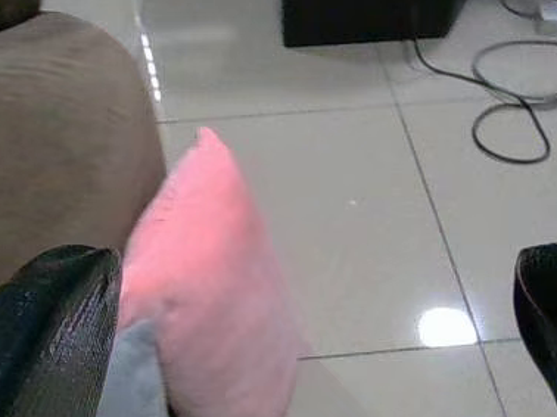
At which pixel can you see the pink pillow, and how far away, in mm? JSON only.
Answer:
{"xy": [215, 311], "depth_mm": 567}

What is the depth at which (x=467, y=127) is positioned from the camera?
3.795 ft

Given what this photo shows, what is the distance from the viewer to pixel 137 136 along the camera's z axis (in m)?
0.67

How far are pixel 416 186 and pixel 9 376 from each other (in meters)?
1.03

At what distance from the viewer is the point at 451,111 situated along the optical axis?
1.19 meters

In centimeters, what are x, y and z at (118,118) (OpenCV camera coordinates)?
(-17.6, -9.8, 65.5)

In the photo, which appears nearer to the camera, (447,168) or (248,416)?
(248,416)

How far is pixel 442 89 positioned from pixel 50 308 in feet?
4.08

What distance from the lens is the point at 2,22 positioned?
2.550 feet

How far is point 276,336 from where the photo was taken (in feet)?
2.30

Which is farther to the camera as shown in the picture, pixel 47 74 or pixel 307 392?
pixel 307 392

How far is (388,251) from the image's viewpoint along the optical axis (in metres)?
0.97

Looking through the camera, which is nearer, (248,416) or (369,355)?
(248,416)

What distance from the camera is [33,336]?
0.221 feet

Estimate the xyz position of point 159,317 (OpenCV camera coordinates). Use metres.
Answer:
(-0.103, 0.094, 0.514)

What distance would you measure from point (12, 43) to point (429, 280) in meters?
0.68

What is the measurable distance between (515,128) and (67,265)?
1179mm

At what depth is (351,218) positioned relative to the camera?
3.330ft
